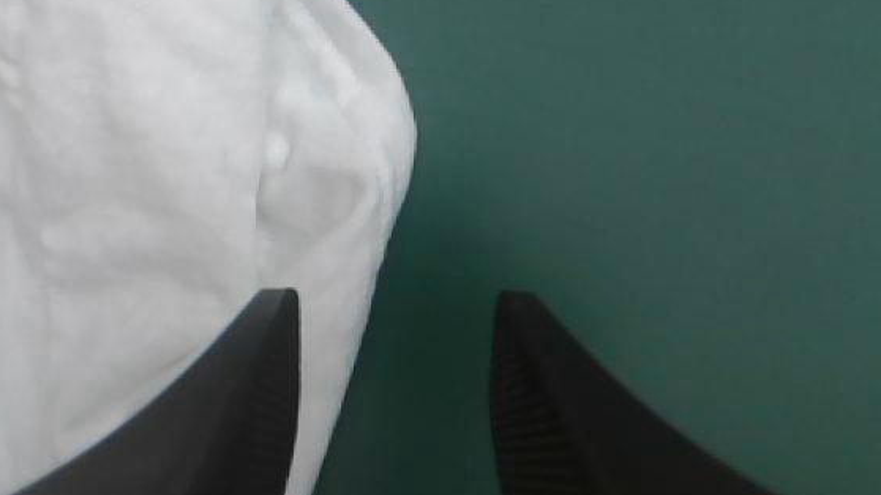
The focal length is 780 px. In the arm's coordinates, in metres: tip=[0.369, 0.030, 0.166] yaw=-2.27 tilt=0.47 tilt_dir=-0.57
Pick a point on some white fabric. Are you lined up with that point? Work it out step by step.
White fabric: pixel (147, 123)
Going straight down, the gripper lands at: (409, 293)
Gap right in the picture ≈ -0.071 m
Gap up in the picture ≈ 0.044 m
Picture right, in the arm's axes = (cos(yaw), sin(yaw)) = (cos(-2.27), sin(-2.27)) = (-0.644, -0.765)
Picture up, in the arm's axes = (-sin(yaw), cos(yaw)) = (0.765, -0.644)
Move = gap right · picture right + gap up · picture up = -0.071 · (-0.644, -0.765) + 0.044 · (0.765, -0.644) = (0.079, 0.026) m
New position = tip + move = (0.369, 0.030) + (0.079, 0.026) = (0.448, 0.056) m
Distance to move = √(0.079² + 0.026²) = 0.083 m
Lined up (within 0.02 m)? 0.083 ≥ 0.02, so no
